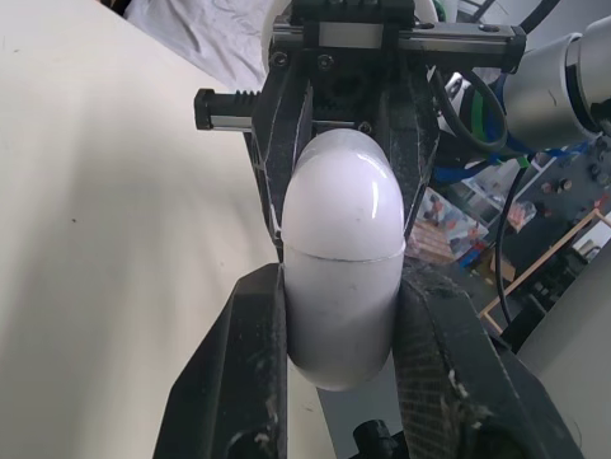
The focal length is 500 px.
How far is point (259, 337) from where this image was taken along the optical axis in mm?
69

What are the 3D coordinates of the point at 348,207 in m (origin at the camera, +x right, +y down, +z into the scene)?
(0.007, -0.004, 0.083)

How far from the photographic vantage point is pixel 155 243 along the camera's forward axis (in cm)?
27.5

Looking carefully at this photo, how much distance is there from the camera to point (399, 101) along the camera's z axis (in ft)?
0.487

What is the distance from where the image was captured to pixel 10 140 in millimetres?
256

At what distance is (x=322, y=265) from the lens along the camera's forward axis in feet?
0.266

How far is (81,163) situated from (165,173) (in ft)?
0.220

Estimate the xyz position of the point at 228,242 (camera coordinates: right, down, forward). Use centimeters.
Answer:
(-5.1, 0.8, 33.0)

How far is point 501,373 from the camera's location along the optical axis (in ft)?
0.209

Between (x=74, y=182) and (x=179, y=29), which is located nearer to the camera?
(x=74, y=182)

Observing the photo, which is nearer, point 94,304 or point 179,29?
point 94,304

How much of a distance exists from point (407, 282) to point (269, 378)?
0.029 metres

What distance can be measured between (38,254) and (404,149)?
16.2 cm

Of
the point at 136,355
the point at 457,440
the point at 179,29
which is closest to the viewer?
the point at 457,440

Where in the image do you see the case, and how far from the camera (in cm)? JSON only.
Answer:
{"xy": [343, 267], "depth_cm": 8.1}

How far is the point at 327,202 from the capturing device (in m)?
0.083

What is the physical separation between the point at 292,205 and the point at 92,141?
0.261m

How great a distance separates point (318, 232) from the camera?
0.083 metres
